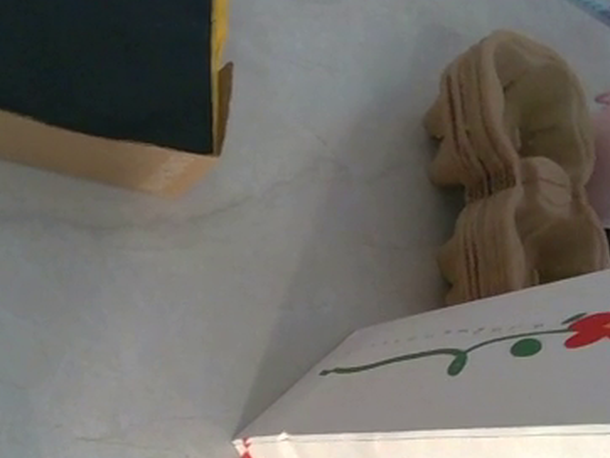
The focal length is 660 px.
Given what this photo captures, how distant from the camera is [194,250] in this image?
1.205 ft

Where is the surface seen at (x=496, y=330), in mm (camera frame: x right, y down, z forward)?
(75, 40, 259)

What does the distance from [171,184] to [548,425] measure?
0.766 feet

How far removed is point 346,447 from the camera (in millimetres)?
262

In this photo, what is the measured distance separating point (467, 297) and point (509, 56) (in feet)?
0.550

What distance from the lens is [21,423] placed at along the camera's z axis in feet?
0.957

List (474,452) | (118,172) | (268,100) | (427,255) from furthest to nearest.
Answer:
(427,255), (268,100), (118,172), (474,452)

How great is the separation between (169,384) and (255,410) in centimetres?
5.2

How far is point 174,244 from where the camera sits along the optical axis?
0.362 metres

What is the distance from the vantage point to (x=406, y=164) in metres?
0.483

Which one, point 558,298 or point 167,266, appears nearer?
point 558,298

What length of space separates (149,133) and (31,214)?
7.2cm

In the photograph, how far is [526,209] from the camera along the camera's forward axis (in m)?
0.423

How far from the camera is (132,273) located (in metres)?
0.343

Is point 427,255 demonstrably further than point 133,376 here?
Yes

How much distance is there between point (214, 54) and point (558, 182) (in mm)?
232

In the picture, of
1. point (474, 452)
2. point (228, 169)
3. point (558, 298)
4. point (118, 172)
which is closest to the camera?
point (474, 452)

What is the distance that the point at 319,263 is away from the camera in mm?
412

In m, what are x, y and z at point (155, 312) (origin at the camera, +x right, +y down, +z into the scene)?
(-0.078, 0.044, 0.343)

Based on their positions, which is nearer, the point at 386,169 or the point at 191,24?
the point at 191,24

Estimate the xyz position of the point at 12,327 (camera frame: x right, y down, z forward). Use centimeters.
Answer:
(-13.6, 4.6, 30.3)

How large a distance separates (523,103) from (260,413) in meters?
0.295

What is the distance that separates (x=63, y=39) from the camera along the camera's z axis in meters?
0.316
